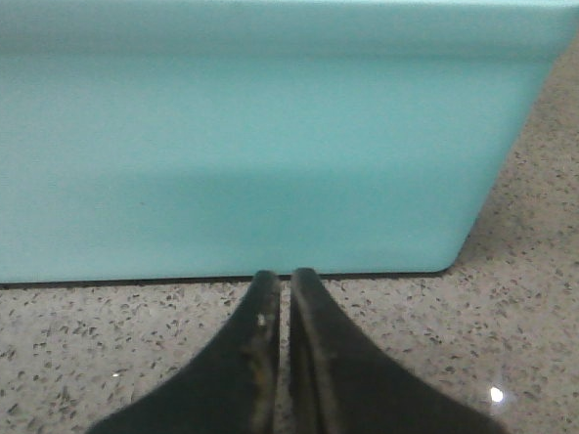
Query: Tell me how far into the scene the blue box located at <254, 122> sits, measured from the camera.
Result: approx. 13.3 centimetres
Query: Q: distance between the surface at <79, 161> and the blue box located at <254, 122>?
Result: approx. 5.1 centimetres
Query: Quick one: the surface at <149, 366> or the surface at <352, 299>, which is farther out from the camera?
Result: the surface at <352, 299>
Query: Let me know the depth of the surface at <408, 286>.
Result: approx. 18.6 centimetres
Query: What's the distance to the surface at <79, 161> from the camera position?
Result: approx. 13.7 centimetres
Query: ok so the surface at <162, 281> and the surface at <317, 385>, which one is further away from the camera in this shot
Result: the surface at <162, 281>
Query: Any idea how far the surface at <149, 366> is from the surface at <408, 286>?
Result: approx. 9.6 centimetres
